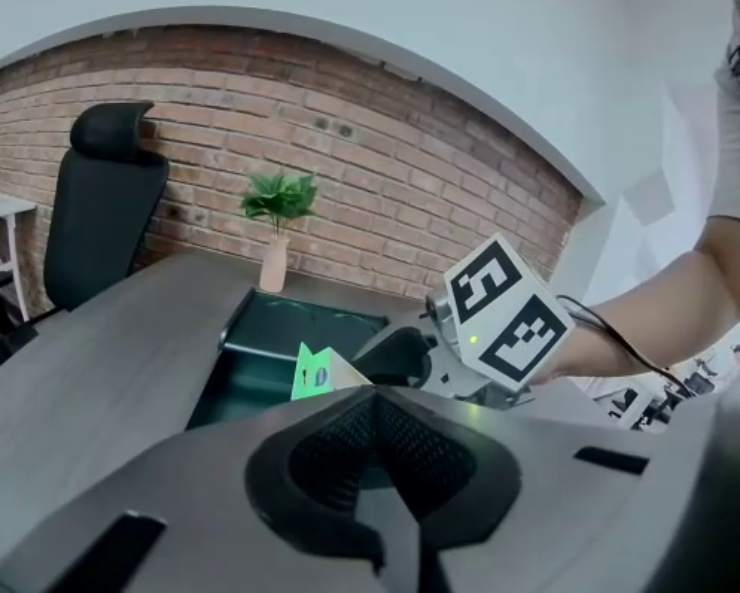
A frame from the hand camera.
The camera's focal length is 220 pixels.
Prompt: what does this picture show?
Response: it shows a wrist-style view of a gripper over a table with a dark green container, a plant in a vase and a person's arm holding another device with markers.

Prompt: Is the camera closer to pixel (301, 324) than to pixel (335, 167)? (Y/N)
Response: Y

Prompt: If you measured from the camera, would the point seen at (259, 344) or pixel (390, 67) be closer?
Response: The point seen at (259, 344)

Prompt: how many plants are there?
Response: there's just one plant.

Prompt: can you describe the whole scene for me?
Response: a gripper is reaching over a grey table, where a green and tan package sits by a dark green tray-like container. someone's arm comes in from the right, next to a second gripper with black and white square markers on it. behind the table there's a brick wall, a potted-looking plant in a pink vase and a black office chair.

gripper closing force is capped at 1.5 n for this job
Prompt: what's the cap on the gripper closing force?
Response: 1.5 n

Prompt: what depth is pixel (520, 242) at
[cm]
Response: 80.1 cm

